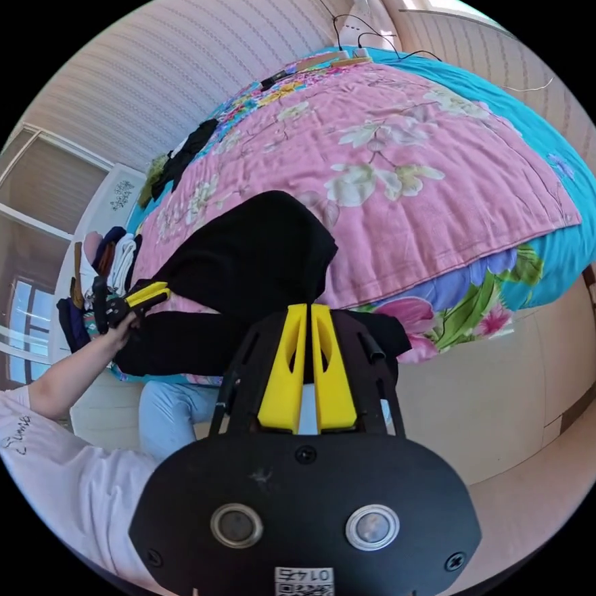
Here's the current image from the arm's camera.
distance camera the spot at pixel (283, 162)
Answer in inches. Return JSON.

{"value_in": 11.3}

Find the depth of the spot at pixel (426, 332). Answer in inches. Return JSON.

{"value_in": 7.0}

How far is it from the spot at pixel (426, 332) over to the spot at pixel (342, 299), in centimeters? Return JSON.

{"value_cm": 10.4}

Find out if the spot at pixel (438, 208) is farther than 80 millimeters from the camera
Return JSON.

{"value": true}

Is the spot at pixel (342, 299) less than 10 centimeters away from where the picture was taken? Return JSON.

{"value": false}

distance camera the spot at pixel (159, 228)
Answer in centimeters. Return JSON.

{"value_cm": 59.2}

